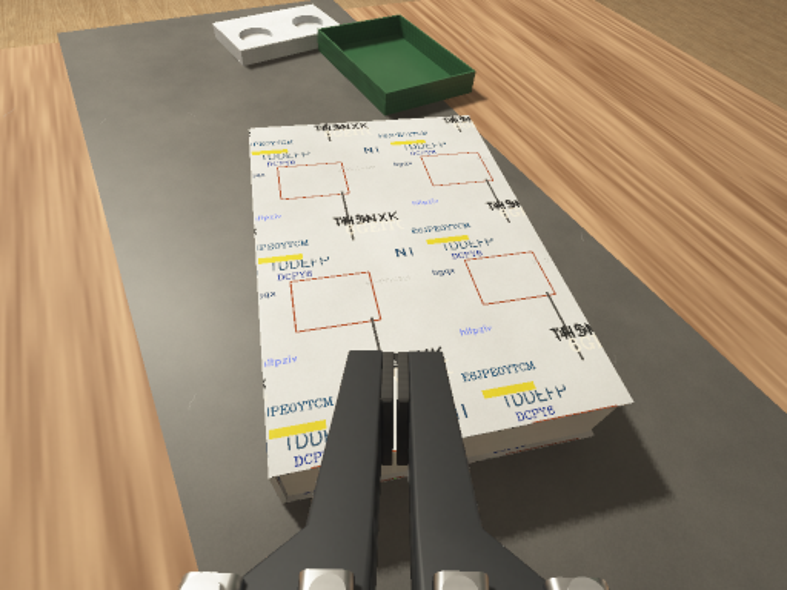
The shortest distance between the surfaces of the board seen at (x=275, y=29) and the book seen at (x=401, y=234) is 140 millimeters.
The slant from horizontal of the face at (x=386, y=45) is 1 degree.
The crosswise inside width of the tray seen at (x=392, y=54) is 76 millimeters.
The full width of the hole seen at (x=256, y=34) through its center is 27 millimeters.
